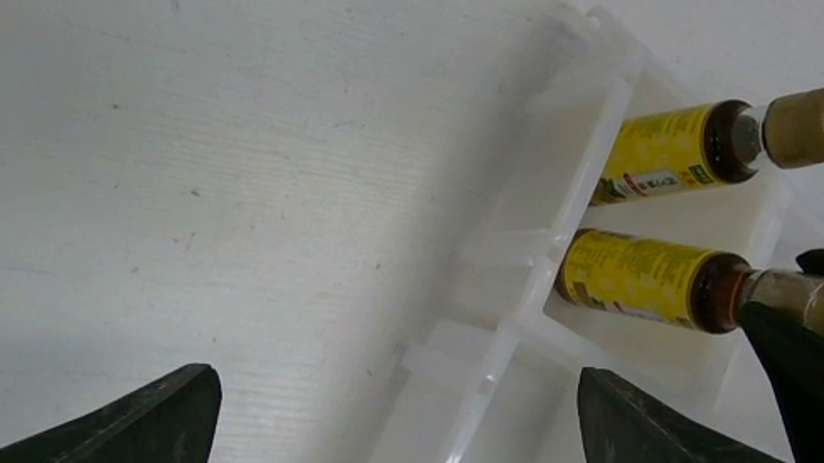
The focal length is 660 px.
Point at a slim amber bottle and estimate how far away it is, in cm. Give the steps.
Position in the image: (676, 283)
Opposite edges: (697, 328), (711, 250)
Size in pixels = √((711 − 697)² + (328 − 250)²) = 79 px
Actual size ≈ 3.4 cm
Distance = focal length × actual size ÷ size in pixels = 660 × 3.4 ÷ 79 = 28.4 cm
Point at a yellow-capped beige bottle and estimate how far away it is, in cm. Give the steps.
Position in the image: (703, 147)
Opposite edges: (720, 103), (734, 183)
Size in pixels = √((734 − 720)² + (183 − 103)²) = 81 px
Actual size ≈ 3.4 cm
Distance = focal length × actual size ÷ size in pixels = 660 × 3.4 ÷ 81 = 27.7 cm
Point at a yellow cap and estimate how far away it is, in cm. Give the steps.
Position in the image: (814, 127)
Opposite edges: (809, 92), (823, 163)
Size in pixels = √((823 − 809)² + (163 − 92)²) = 72 px
Actual size ≈ 2.7 cm
Distance = focal length × actual size ÷ size in pixels = 660 × 2.7 ÷ 72 = 24.8 cm
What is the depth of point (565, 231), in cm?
28.5
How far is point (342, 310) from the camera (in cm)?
33.3
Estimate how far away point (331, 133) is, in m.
0.320
